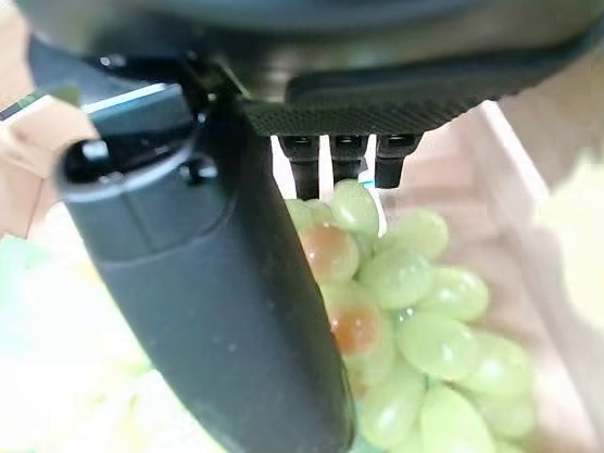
**More than 0.1 meters between the camera and pixel x=285, y=313? Return a boolean.**
false

**Tell me the distance from the viewpoint to pixel x=267, y=435. Give it in m. Leave out the unit.**
0.076

**which of pixel x=352, y=115 and pixel x=523, y=153 does the camera see from farther away**
pixel x=523, y=153

**How far is pixel x=224, y=314 from me, looking through this camera? Give it in m. Leave out the unit.**
0.061

**depth of pixel x=555, y=345
Give it in m. Leave out the unit.**
0.148

